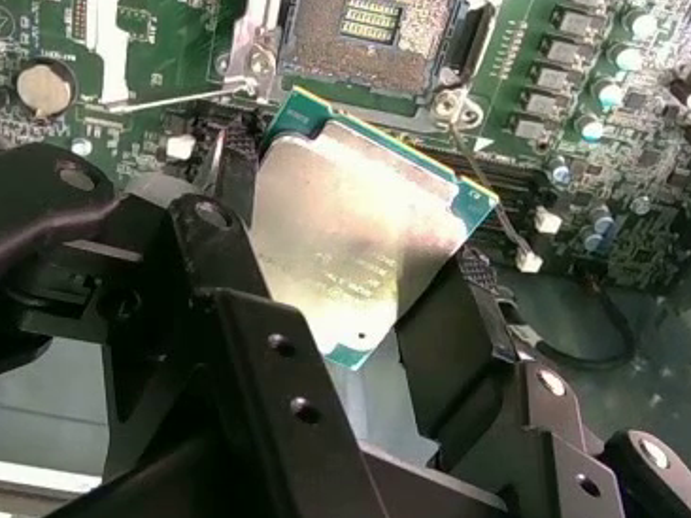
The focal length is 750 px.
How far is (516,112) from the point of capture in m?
0.291

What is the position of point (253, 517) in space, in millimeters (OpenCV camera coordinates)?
(-9, 24, 70)

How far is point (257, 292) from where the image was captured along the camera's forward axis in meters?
0.101

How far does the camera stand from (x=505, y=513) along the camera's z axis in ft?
0.302

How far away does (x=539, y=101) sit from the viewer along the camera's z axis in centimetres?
28.4

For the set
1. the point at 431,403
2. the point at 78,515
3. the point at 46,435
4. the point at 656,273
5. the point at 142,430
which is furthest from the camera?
the point at 656,273

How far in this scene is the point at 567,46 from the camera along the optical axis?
0.271 metres

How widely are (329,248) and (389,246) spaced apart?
0.012 meters

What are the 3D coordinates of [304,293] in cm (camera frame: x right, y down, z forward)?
(-0.8, 0.7, 14.9)

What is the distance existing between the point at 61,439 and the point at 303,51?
0.166 meters

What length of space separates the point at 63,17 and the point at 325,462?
240mm

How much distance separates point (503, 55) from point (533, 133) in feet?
0.108

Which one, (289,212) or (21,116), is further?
(21,116)

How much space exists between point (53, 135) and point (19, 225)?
0.218 m

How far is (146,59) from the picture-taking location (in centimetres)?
27.4

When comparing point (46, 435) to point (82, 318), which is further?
point (46, 435)

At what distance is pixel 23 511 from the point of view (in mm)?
187

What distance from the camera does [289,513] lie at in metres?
0.067

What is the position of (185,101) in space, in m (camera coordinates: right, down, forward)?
(-0.061, -0.060, 0.283)

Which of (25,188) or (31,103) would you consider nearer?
(25,188)

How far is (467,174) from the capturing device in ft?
1.004

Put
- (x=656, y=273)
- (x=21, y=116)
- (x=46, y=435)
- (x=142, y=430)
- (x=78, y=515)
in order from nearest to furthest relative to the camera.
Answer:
1. (x=78, y=515)
2. (x=142, y=430)
3. (x=46, y=435)
4. (x=21, y=116)
5. (x=656, y=273)

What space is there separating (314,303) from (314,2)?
148mm
